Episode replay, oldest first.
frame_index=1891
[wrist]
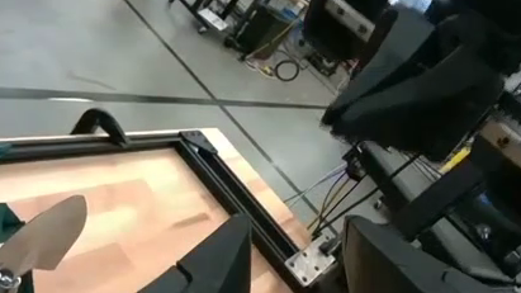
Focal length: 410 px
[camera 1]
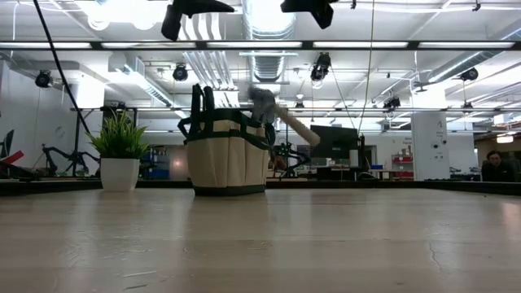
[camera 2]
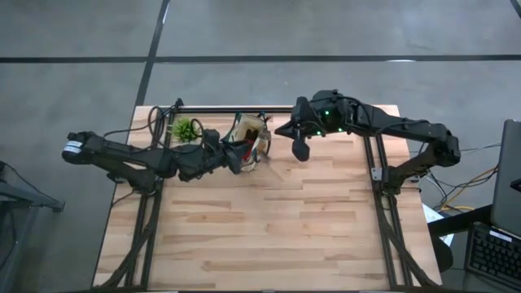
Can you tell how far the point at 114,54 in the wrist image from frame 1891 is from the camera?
2895 mm

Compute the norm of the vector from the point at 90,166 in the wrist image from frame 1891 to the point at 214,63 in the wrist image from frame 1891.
3425 mm

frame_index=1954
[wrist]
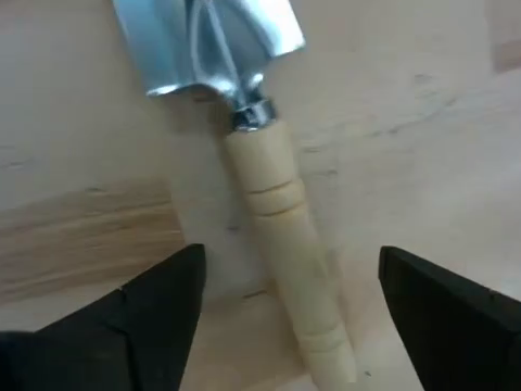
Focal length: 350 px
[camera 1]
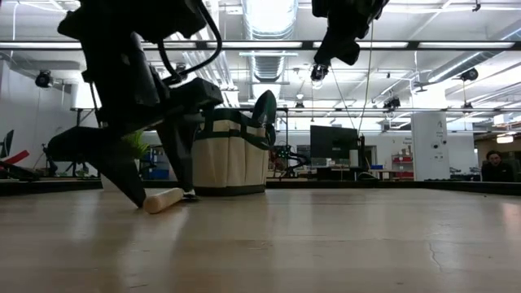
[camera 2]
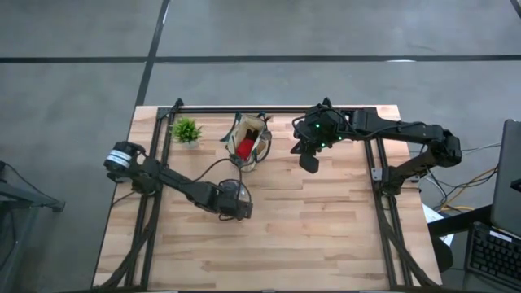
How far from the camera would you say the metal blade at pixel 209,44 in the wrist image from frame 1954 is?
102 mm

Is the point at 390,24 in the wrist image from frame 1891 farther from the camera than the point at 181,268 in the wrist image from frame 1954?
yes

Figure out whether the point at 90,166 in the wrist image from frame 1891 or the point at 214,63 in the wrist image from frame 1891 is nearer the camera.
the point at 90,166 in the wrist image from frame 1891

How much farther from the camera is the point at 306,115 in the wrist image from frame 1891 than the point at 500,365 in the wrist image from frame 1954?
4271 mm

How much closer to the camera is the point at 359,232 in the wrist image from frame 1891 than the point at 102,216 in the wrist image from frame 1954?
22 mm

